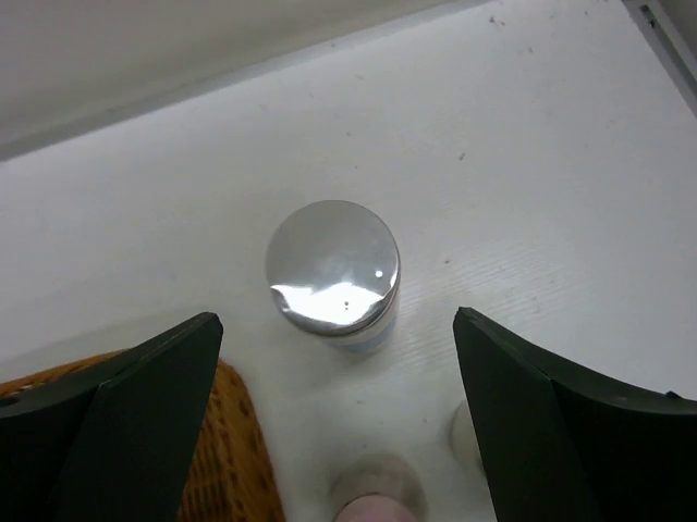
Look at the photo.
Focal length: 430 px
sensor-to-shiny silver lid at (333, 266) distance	7 inches.
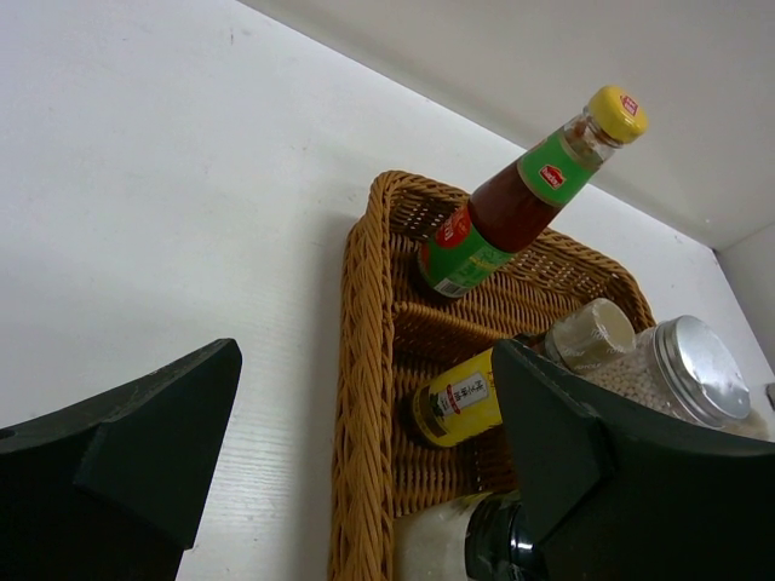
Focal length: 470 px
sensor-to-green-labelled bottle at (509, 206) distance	12 inches.
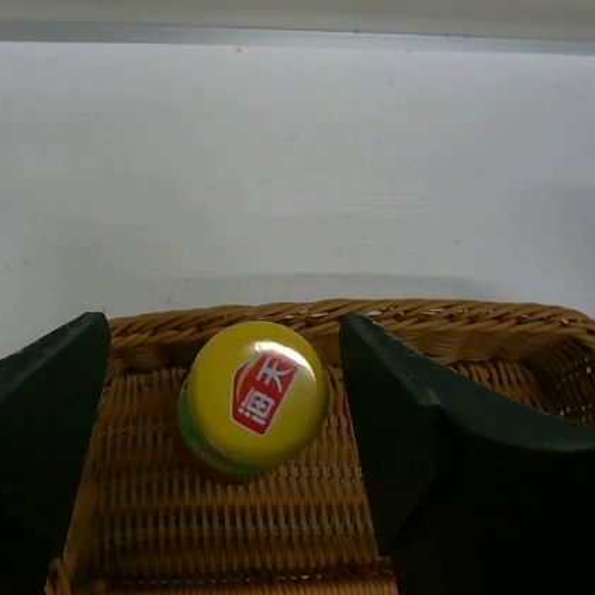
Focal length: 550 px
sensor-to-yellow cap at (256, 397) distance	5 inches.
